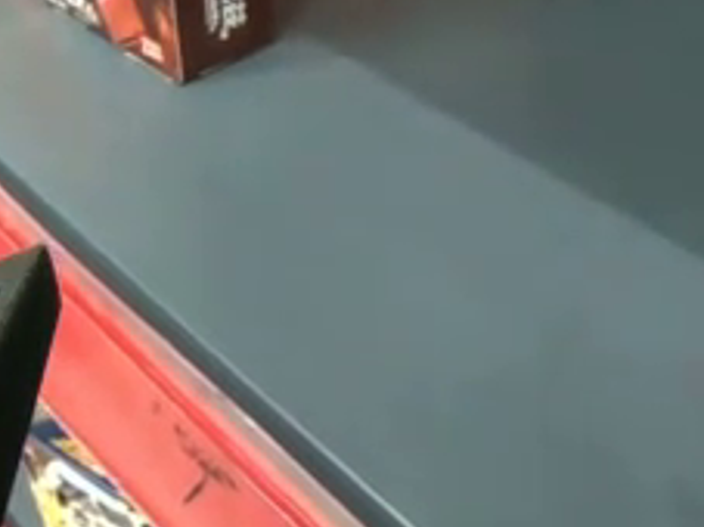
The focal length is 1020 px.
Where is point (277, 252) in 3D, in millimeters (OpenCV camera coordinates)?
(-22, -3, 303)

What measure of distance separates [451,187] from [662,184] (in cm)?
6.7

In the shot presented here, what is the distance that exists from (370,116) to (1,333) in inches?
10.12

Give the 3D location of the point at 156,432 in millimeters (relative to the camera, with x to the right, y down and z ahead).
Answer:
(-56, 48, 293)

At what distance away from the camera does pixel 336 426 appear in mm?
257

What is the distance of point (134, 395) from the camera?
0.974 ft

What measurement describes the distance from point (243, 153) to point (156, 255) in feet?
0.173

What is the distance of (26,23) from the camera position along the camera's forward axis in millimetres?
397

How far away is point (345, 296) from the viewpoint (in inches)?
11.41

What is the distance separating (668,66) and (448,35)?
8.2 cm

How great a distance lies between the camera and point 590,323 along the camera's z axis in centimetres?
28.2

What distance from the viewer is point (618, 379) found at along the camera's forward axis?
0.876 ft

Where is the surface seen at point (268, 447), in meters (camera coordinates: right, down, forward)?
(-0.022, 0.047, 0.263)

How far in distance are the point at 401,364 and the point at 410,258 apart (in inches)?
1.60

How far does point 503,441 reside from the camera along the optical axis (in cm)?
25.3

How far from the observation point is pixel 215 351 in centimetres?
27.6

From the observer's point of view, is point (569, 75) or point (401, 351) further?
point (569, 75)

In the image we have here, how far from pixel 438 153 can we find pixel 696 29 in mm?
131

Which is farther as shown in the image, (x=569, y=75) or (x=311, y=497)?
(x=569, y=75)

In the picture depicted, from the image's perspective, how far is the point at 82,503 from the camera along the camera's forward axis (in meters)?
0.588
